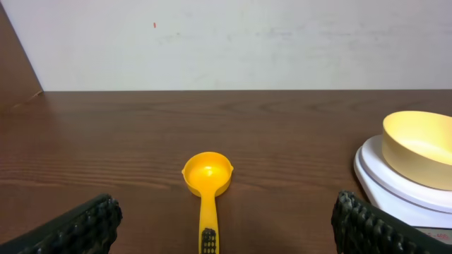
Question: Pushing the pale yellow bowl seen at (407, 156) from its right side in the image, would it travel toward the middle or the edge of the photo?
Answer: The middle.

Question: Ignoring the half of the frame that the pale yellow bowl seen at (407, 156) is in, which half remains to look at, right or left?
Answer: Left.

Question: In an upside-down mirrored copy of this picture, flipped only top to bottom, which half holds the part of the white scale seen at (418, 204): right or left?
Answer: Right.

